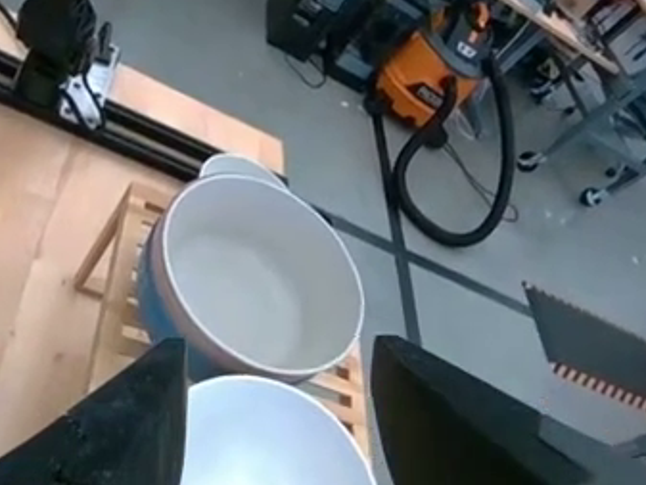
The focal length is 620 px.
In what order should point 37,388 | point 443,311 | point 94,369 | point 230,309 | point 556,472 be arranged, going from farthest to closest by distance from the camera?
point 443,311 > point 37,388 > point 230,309 > point 94,369 > point 556,472

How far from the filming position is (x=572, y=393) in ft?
9.16

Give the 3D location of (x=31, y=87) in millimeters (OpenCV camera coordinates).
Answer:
(-361, -194, 722)

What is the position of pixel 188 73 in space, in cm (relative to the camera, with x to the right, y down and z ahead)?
(-55.2, -68.8, 248.0)

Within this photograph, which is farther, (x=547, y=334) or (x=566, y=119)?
(x=566, y=119)

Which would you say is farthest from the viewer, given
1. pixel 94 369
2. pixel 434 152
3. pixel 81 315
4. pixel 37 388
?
pixel 434 152

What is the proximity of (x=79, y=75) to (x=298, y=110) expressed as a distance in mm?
2090

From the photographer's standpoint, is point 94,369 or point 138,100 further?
point 138,100

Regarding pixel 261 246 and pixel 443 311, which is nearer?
pixel 261 246

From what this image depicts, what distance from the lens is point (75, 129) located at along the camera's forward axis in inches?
30.04

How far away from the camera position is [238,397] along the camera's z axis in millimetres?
393

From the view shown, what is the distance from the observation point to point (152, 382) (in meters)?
0.08

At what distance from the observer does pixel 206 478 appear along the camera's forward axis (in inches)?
15.10

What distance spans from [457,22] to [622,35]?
1007mm

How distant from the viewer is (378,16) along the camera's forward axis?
3017mm

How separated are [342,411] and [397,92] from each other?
2.74 m

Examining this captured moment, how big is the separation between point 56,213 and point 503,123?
281.3 cm

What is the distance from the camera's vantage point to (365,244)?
99.36 inches

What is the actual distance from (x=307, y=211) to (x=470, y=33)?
9.313 feet

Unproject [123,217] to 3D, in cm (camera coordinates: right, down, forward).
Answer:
(-17.7, -2.2, 52.9)

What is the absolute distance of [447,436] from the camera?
0.08 m

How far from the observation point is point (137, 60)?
2.32 metres

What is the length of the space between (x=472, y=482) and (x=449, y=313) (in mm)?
2577
